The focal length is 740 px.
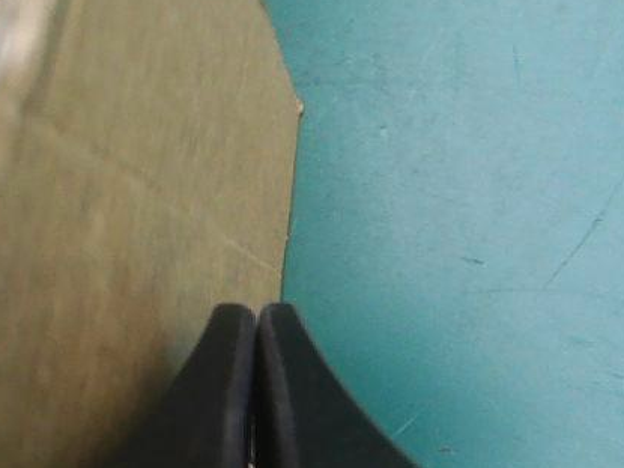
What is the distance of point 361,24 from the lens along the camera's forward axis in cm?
24.4

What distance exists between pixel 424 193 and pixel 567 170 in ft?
0.140

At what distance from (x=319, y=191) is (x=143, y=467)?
0.553ft

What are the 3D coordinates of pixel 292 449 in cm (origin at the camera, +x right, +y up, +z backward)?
(-0.2, -2.2, -8.1)

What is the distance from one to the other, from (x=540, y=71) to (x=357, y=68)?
5.7 cm

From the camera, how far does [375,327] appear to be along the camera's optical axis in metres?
0.232

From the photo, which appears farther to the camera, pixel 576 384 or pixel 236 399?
pixel 576 384

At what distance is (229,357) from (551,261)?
0.507 feet

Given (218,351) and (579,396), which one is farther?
(579,396)

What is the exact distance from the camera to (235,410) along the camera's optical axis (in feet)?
0.292

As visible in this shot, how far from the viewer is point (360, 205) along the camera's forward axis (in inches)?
9.35

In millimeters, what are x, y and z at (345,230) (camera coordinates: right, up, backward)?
(10, 1, -237)

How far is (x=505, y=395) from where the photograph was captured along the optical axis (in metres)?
0.227

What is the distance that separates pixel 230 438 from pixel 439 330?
0.156 m

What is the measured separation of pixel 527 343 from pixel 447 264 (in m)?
0.031

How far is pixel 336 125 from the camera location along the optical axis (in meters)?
0.241

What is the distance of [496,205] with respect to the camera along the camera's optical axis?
0.768 feet

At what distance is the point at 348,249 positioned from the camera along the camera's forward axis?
0.774 ft

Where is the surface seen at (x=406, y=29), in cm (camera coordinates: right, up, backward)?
(3.1, 6.7, -24.3)

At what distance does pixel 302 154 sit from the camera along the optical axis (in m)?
0.241

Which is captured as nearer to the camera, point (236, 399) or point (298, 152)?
point (236, 399)
